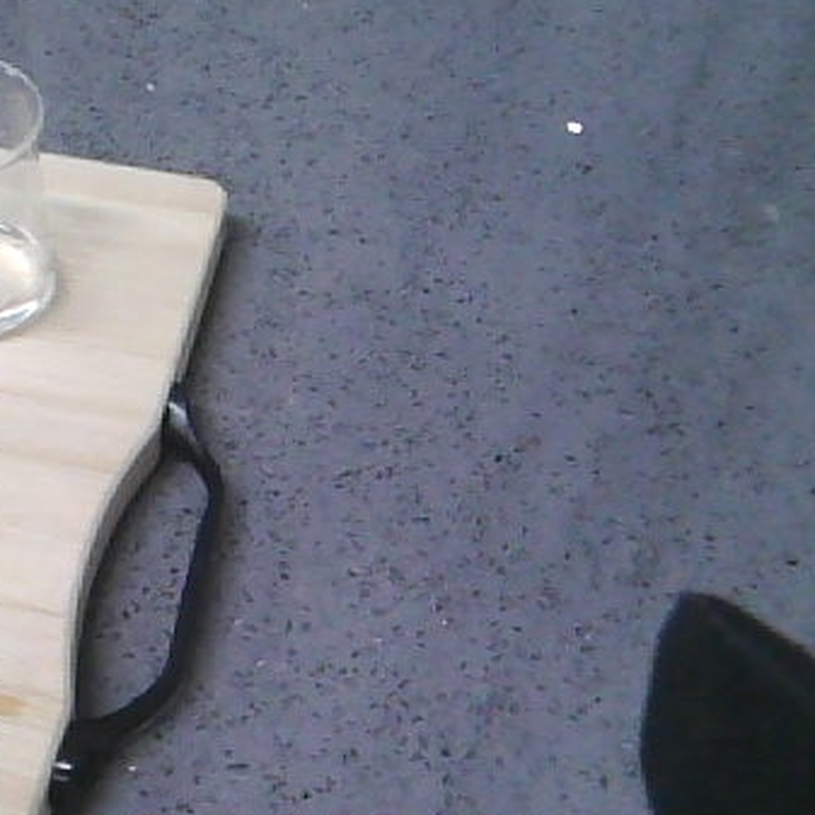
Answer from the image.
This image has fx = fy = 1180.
the black handle at [93, 738] in-plane TCP correction: 0.031m to the left, 0.090m down
